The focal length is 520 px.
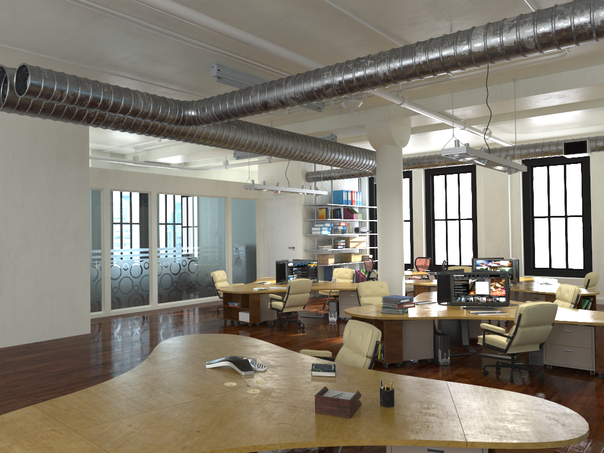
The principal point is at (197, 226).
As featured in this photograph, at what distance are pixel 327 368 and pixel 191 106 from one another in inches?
157

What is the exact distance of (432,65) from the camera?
4820 millimetres

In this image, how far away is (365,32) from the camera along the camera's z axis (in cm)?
661

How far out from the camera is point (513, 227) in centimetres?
1490

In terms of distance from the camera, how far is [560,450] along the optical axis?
4514 millimetres

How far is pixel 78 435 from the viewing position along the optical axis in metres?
3.03

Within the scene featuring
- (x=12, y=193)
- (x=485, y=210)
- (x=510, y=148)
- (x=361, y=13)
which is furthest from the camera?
(x=485, y=210)

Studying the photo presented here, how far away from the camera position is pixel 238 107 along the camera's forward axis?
6441mm

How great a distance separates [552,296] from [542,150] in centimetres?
309

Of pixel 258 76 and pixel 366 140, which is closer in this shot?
pixel 258 76

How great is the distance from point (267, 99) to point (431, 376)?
4.21m

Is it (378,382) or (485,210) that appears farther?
(485,210)

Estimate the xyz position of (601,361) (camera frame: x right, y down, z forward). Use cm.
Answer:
(515, 173, 667)

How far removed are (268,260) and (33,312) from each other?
8.76 m

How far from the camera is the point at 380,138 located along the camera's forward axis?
10635mm

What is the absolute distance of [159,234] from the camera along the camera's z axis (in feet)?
44.9

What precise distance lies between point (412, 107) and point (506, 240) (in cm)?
819

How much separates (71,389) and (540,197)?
68.4ft

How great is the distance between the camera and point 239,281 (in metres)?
16.0

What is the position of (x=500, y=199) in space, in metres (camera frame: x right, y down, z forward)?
(8.65, -0.77, 14.93)

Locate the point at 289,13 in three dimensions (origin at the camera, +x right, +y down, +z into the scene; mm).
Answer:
(1057, -2454, 6020)

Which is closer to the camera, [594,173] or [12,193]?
[12,193]

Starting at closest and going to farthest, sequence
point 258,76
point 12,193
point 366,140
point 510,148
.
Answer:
point 258,76
point 12,193
point 510,148
point 366,140
